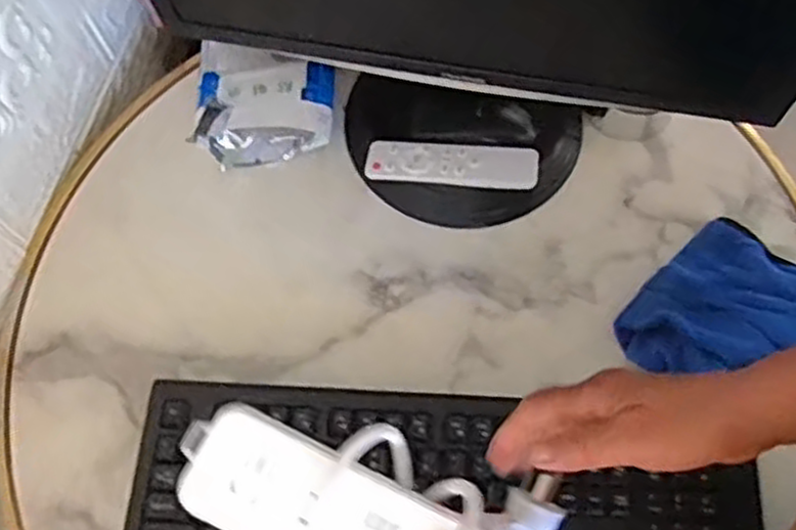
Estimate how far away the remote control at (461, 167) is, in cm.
67.5
